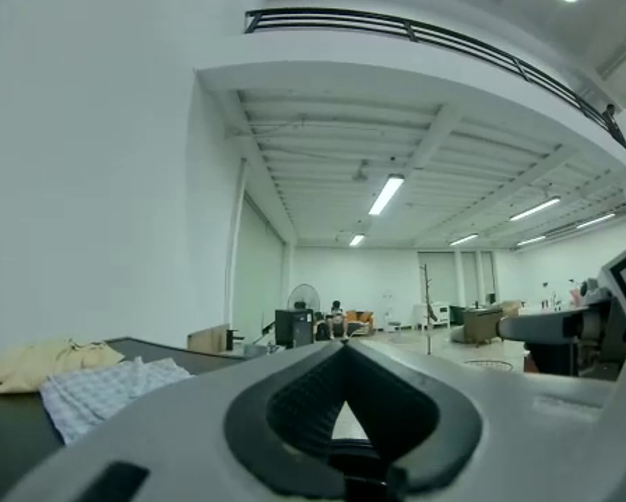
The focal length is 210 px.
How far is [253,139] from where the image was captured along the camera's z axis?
6.855ft

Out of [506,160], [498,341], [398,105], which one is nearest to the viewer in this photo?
[398,105]

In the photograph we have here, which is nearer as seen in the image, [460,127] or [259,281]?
[460,127]

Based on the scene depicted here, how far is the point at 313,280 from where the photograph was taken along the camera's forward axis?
207.33 inches

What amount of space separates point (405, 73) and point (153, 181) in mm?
1649

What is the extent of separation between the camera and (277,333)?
2790mm

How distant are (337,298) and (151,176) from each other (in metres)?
4.716

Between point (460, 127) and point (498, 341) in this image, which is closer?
point (460, 127)

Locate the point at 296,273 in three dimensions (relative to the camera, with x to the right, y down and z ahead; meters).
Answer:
(-0.409, 0.567, 5.335)

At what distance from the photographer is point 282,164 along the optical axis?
2.616m

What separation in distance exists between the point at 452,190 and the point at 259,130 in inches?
120.29

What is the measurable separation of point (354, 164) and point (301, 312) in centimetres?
205.3

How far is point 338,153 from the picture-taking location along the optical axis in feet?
7.646

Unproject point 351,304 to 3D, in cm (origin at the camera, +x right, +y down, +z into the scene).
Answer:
(94.2, 133.3, 511.4)

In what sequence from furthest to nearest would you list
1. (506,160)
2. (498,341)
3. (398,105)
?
(498,341) → (506,160) → (398,105)

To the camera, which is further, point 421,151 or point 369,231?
point 369,231

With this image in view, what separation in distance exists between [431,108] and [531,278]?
5.858 meters

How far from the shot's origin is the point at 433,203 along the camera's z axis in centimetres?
347.8

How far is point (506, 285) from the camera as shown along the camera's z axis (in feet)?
13.947

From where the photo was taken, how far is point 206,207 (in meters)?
1.549

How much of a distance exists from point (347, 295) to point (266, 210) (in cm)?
293.4

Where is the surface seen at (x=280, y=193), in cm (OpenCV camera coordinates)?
(-55.9, -95.7, 345.5)

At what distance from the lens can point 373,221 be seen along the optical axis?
4554 millimetres
